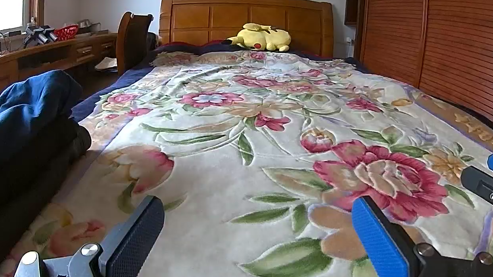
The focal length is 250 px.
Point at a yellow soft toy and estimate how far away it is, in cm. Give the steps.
Location: (259, 37)
Edge pixels: (237, 34), (290, 41)
Apparent size = √((290 - 237)² + (41 - 34)²) = 53 px
Physical size ≈ 37.0 cm
Distance from the camera = focal length × physical size / apparent size = 250 × 37.0 / 53 = 174.5 cm
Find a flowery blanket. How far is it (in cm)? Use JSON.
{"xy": [258, 150], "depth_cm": 45.2}
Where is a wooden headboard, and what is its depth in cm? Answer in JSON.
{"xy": [198, 19], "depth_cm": 169.6}
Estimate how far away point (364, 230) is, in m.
0.10
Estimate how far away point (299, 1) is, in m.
1.76
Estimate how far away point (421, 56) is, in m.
1.00
